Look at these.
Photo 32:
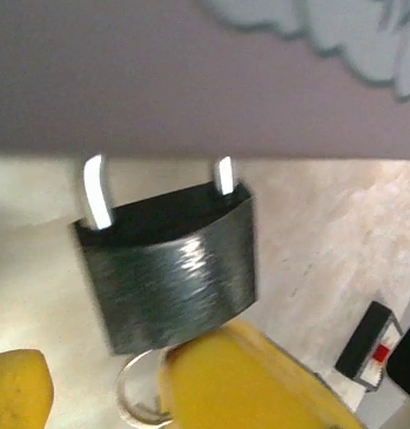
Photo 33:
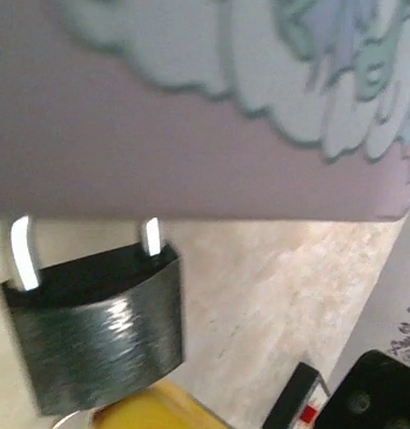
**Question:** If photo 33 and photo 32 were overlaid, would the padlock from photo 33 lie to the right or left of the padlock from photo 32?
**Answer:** left

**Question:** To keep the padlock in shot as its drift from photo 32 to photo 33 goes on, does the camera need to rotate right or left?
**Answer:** left

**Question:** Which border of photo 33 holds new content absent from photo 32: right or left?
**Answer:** right

